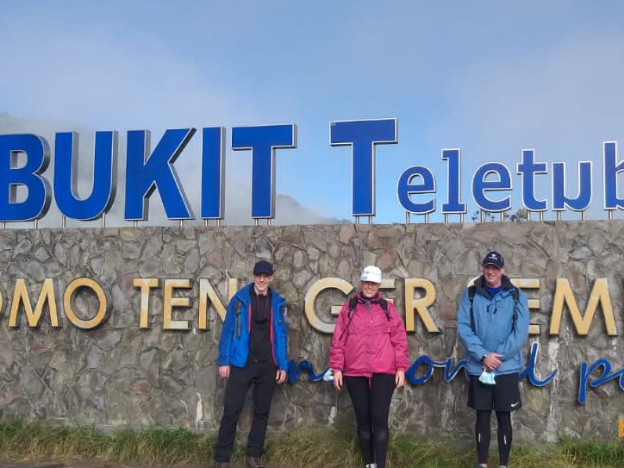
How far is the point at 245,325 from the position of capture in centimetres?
553

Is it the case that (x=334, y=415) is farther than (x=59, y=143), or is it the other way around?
(x=59, y=143)

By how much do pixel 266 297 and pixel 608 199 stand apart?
315 centimetres

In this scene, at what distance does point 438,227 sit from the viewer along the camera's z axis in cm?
618

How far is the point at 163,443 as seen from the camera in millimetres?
6099

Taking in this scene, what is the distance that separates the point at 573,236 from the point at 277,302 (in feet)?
8.70

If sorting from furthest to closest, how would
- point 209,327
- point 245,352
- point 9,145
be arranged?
point 9,145, point 209,327, point 245,352

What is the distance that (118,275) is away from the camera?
697 cm

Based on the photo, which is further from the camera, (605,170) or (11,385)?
(11,385)

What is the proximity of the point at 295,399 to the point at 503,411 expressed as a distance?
2.14 meters

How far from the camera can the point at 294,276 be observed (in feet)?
21.2

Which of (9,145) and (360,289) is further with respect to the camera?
(9,145)

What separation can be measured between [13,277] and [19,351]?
77 cm

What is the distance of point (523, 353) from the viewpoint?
574 cm

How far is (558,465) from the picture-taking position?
5.08 m

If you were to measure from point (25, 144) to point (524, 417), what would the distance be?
5.87 m

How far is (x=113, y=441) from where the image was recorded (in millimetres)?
6326

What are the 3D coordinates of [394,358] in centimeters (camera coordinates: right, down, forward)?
(61, 93, 503)

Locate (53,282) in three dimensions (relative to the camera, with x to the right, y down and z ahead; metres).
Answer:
(-2.59, 0.49, 7.13)

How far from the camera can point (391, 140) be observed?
262 inches

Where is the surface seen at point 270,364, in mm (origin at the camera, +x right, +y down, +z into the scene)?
(-332, 1054, 5583)

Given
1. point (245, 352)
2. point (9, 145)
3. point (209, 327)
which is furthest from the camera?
point (9, 145)

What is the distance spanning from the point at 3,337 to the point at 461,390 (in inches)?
182
